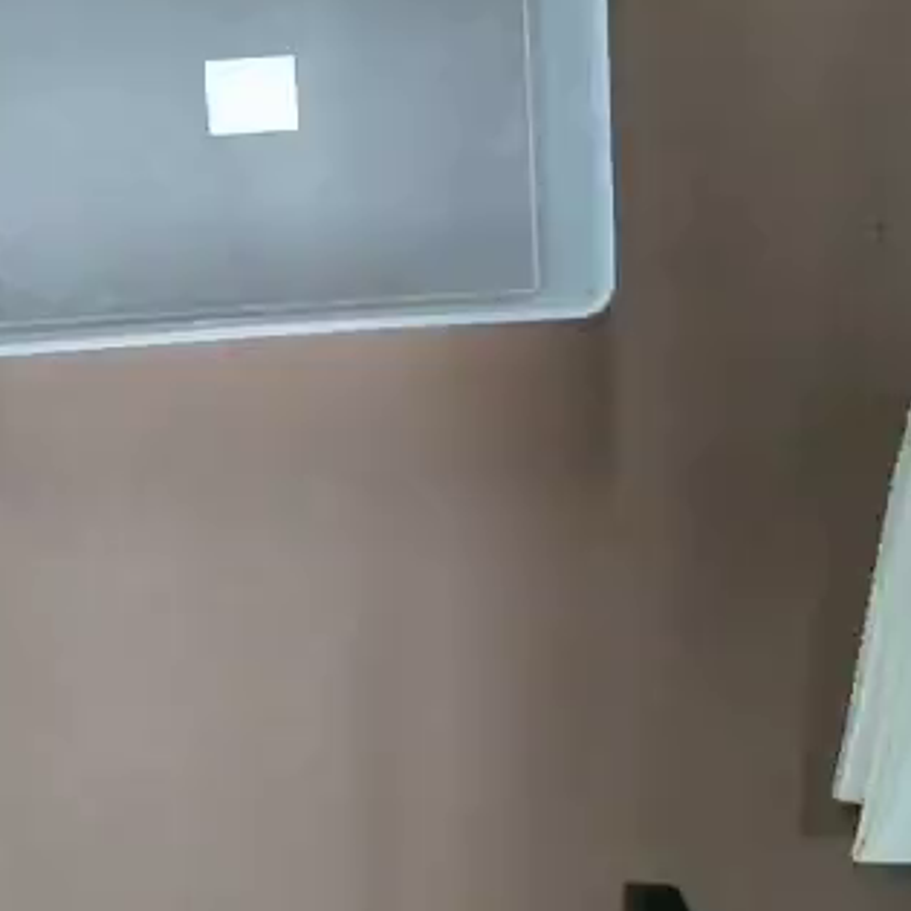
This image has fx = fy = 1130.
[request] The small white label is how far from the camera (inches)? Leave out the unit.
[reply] 22.3
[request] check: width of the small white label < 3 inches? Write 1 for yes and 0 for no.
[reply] 1
